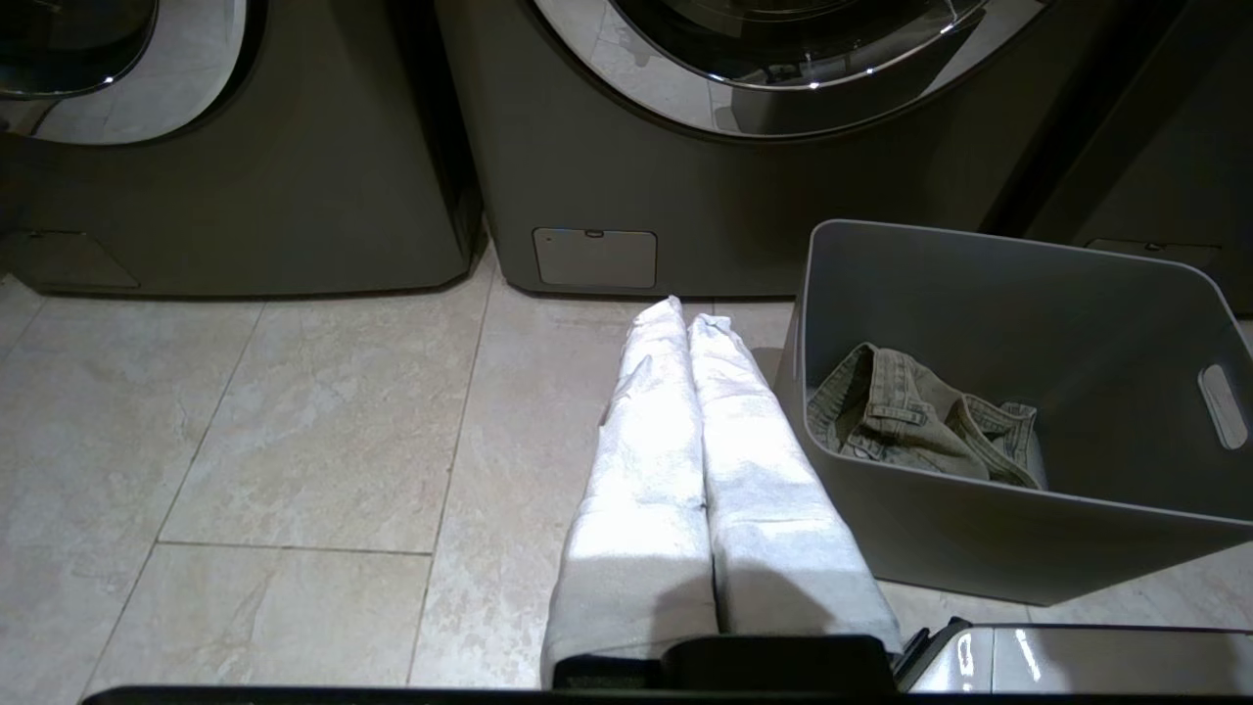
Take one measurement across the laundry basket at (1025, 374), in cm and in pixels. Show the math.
Actual size ≈ 36.4 cm
Edges: (995, 597), (1043, 243)
Size in pixels = √((1043 − 995)² + (597 − 243)²) = 357 px
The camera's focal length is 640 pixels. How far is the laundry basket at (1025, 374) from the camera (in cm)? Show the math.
Depth = focal length × actual size ÷ size in pixels = 640 × 36.4 ÷ 357 = 65.3 cm
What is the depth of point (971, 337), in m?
0.70
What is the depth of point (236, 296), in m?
0.93
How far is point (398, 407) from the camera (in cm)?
83.2
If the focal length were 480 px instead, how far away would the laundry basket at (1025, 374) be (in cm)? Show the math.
Depth = focal length × actual size ÷ size in pixels = 480 × 36.4 ÷ 357 = 48.9 cm
